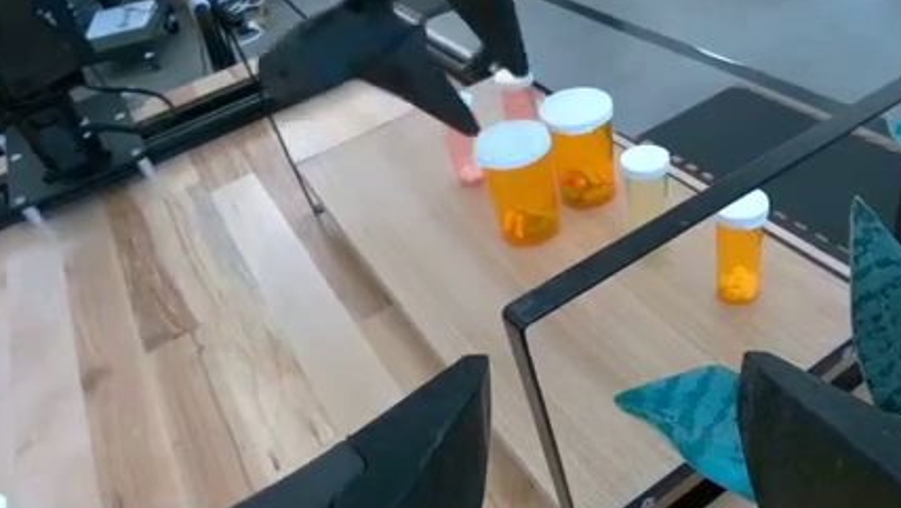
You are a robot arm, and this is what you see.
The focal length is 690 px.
In the photo, the orange medicine bottle @ [514, 140] is found to the left of the gripper.
The forward distance from the fingertips along the gripper's axis to the small orange bottle @ [575, 108] is 32.6 centimeters.
Only counting the approach direction, the orange medicine bottle @ [514, 140] is forward of the fingertip plane by 30.0 centimeters.
